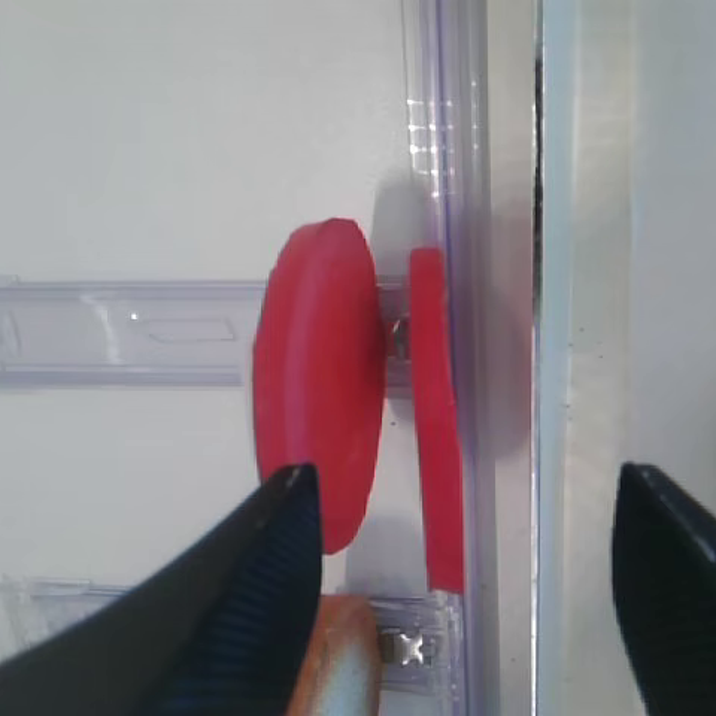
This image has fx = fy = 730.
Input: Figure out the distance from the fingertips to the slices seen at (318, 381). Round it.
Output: 0.05m
